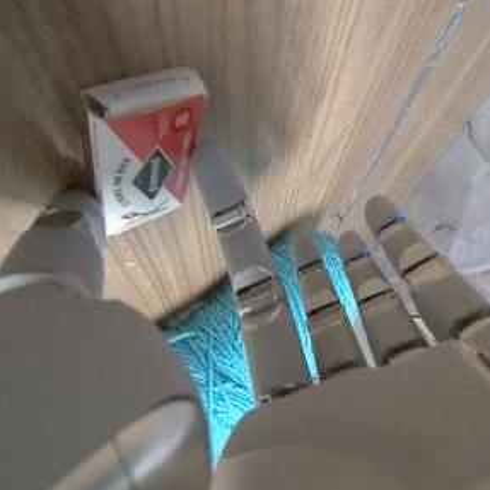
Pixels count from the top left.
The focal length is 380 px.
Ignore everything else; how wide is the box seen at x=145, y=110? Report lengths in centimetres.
3.4 cm, roughly.
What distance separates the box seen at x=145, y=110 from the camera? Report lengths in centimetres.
11.1 cm from the camera.
